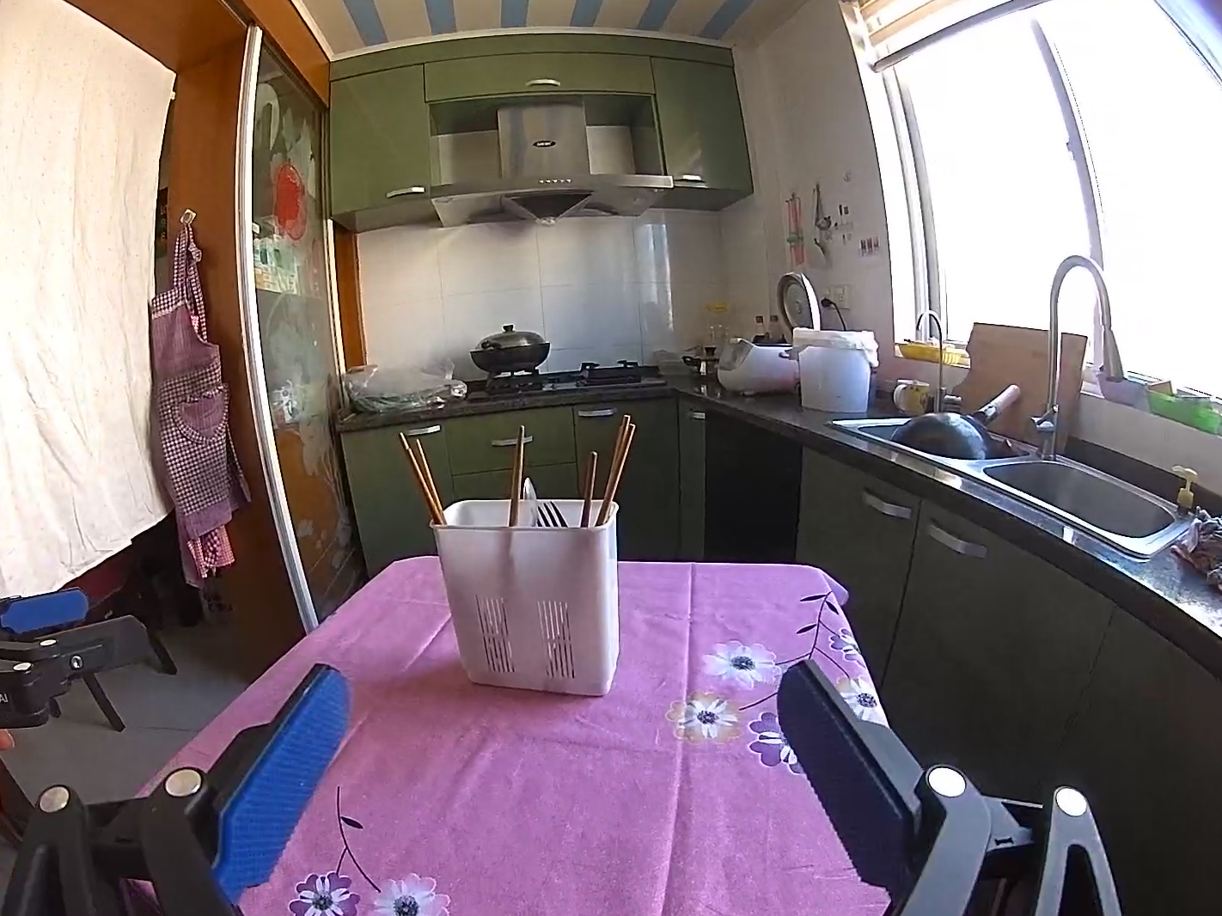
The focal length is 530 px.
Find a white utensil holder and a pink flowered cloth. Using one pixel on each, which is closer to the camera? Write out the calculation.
White utensil holder: at (534, 596), depth ~ 41.0 cm
Pink flowered cloth: at (506, 880), depth ~ 27.0 cm
Compare the depths: 27.0 < 41.0
Closer: pink flowered cloth
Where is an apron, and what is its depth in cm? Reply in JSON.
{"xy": [200, 468], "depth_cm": 120.5}
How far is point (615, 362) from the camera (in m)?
2.383
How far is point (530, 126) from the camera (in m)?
1.716
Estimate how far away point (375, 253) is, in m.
2.098
